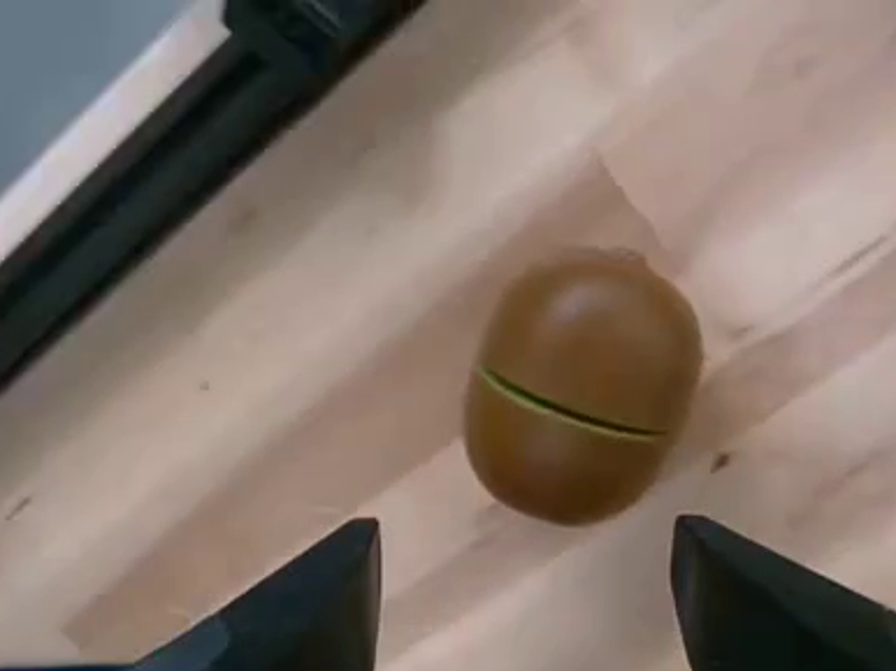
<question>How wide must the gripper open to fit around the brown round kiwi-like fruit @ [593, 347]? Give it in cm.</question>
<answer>About 4.8 centimetres</answer>
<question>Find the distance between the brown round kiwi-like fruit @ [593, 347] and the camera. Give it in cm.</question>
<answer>About 16.2 centimetres</answer>
